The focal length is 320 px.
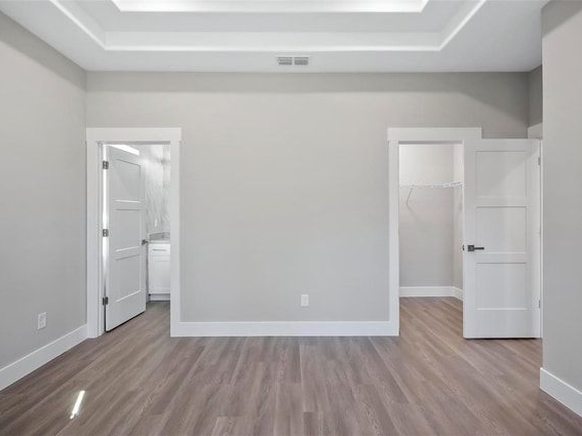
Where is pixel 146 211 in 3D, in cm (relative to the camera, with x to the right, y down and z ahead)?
(-203, -9, 451)

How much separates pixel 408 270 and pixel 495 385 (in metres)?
2.62

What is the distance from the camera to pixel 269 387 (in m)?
2.31

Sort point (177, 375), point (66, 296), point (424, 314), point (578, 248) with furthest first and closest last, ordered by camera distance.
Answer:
1. point (424, 314)
2. point (66, 296)
3. point (177, 375)
4. point (578, 248)

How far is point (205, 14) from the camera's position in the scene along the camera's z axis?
2.61 meters

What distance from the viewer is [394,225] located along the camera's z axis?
3.30m

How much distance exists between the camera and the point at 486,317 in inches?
125

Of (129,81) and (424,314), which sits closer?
(129,81)

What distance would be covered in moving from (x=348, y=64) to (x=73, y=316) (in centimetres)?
363

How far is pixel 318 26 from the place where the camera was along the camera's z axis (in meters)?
2.76

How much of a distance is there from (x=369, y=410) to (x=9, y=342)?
264 centimetres

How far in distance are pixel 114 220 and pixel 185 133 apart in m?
1.23

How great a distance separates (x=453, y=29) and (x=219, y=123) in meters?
2.28

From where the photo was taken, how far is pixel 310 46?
2.89m

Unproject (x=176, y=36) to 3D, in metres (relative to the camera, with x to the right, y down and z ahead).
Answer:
(-1.03, -1.63, 2.89)

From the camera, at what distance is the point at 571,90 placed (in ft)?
6.76

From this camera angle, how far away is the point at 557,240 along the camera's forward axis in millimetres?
2153

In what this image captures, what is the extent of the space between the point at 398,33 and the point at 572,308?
2.54 meters

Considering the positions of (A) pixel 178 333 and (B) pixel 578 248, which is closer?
(B) pixel 578 248

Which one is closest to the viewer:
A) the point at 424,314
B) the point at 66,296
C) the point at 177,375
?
the point at 177,375

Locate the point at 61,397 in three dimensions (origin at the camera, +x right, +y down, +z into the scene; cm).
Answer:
(-158, 124, 222)

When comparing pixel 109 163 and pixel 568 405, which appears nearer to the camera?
pixel 568 405

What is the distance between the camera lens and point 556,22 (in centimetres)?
217
